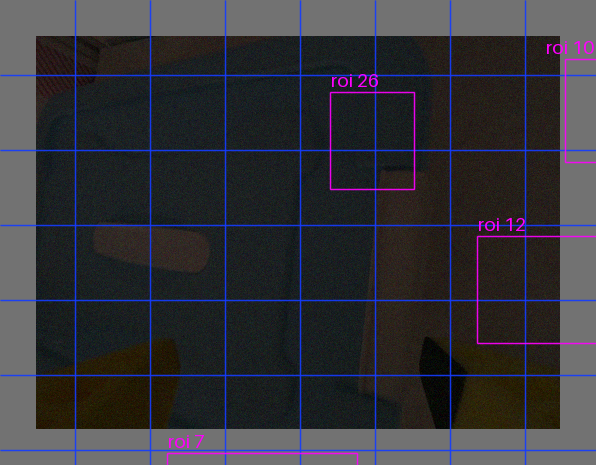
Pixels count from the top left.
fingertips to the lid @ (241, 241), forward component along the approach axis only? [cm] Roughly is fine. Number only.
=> 9
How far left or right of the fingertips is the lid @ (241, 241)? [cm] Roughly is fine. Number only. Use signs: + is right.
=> -3
